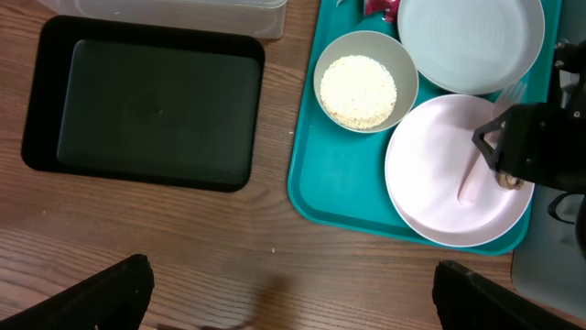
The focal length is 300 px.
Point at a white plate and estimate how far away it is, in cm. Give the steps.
Location: (432, 151)
Opposite edges: (419, 106), (487, 241)
Apparent size = sqrt((487 - 419)^2 + (241 - 106)^2) = 151 px
Physical size: about 18.4 cm
Distance from the camera = focal length * physical size / apparent size = 300 * 18.4 / 151 = 36.6 cm
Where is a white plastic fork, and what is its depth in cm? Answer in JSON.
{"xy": [511, 94], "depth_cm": 37.8}
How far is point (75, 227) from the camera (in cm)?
37.8
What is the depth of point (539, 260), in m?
0.342
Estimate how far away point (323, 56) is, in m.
0.352
